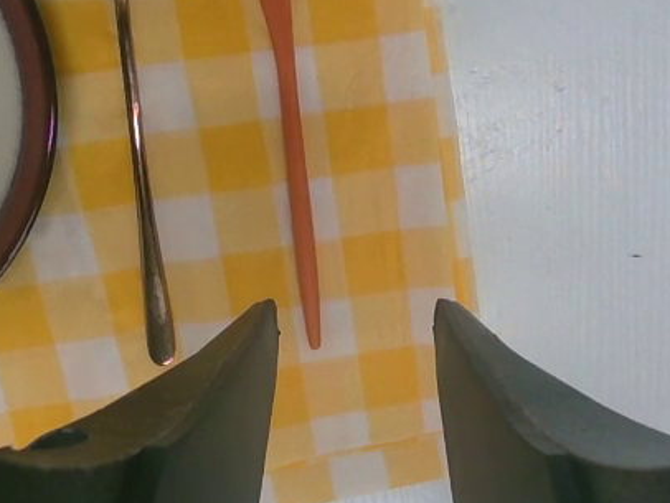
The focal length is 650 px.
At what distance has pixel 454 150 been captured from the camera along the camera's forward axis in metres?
0.260

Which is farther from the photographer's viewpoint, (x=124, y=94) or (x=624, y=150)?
(x=624, y=150)

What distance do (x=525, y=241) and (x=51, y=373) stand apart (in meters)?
0.205

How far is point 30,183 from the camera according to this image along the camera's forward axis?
0.234 metres

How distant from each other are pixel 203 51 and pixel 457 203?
0.117 metres

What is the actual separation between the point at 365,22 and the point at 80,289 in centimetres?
15.4

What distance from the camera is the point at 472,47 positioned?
25.2cm

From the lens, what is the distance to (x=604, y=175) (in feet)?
0.883

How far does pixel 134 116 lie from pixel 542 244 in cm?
17.4

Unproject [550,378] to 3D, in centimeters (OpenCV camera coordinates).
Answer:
(3.3, 1.9, 9.8)

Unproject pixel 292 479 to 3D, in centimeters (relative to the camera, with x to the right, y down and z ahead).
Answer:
(-1.8, 10.0, 28.6)

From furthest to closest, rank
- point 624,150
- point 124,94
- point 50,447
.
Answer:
1. point 624,150
2. point 124,94
3. point 50,447

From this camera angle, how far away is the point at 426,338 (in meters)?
0.276

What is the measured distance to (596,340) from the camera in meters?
0.287

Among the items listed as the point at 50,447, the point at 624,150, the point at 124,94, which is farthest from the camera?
the point at 624,150

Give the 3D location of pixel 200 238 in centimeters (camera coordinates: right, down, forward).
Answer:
(-5.3, -0.5, 25.9)

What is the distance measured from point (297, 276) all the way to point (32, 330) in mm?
108

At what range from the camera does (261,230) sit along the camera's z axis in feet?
0.853

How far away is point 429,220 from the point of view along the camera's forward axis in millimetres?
265

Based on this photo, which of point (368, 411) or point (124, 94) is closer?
point (124, 94)

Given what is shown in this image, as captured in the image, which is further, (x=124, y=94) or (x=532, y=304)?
(x=532, y=304)

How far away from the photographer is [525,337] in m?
0.284

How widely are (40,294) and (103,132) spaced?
0.228ft
